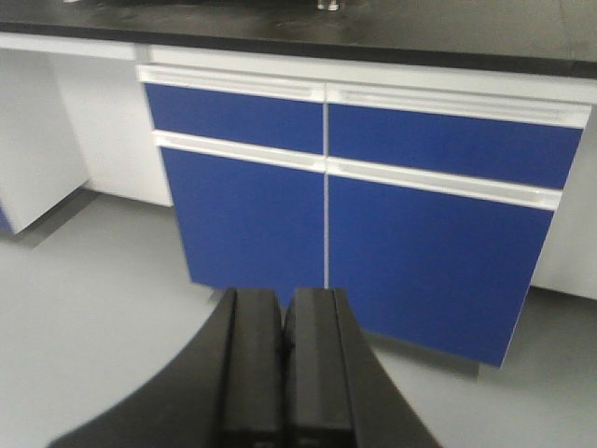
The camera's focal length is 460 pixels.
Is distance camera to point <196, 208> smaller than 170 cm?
yep
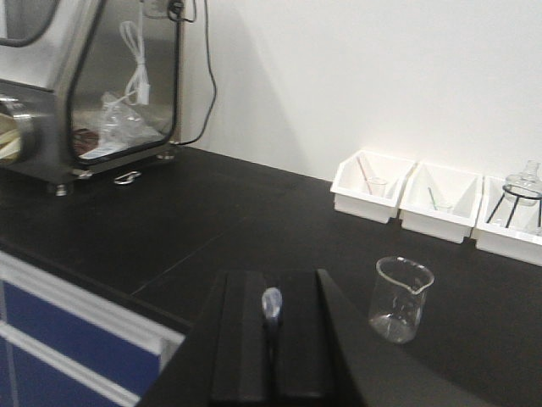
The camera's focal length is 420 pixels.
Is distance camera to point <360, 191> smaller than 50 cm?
nope
